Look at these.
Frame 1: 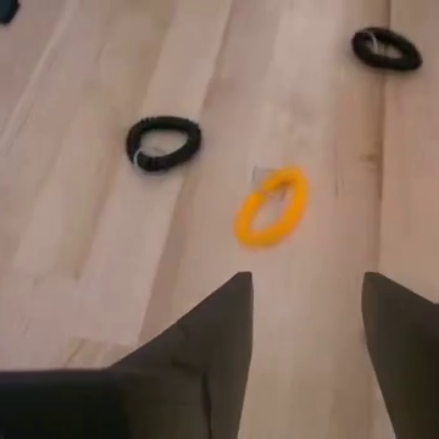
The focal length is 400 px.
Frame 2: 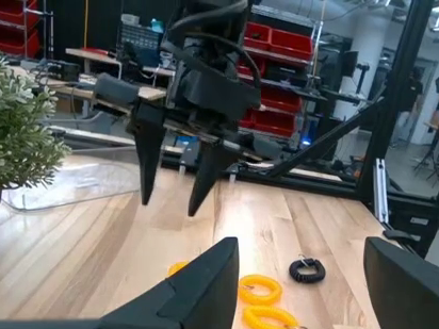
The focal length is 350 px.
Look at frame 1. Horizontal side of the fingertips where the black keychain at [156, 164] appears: left
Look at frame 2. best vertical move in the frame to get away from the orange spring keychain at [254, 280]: up
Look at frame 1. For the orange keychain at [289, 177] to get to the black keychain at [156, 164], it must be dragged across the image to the left.
